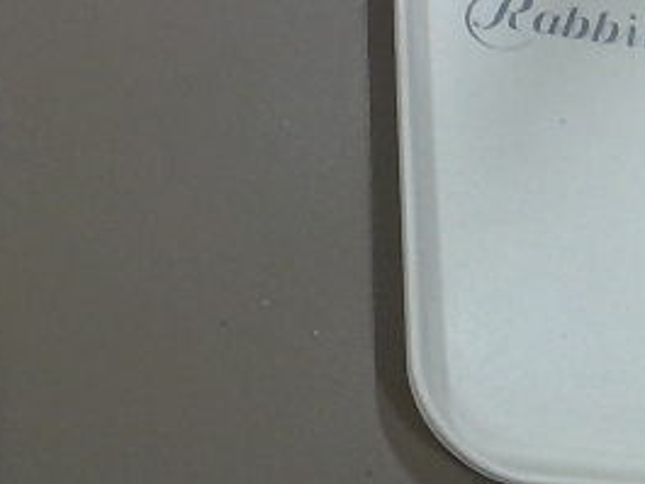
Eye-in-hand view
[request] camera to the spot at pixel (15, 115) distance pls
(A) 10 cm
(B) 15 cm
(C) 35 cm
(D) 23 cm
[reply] (C)
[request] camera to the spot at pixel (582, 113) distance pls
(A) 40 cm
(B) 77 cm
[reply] (A)
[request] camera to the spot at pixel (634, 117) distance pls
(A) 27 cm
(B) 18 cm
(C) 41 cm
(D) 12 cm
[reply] (C)
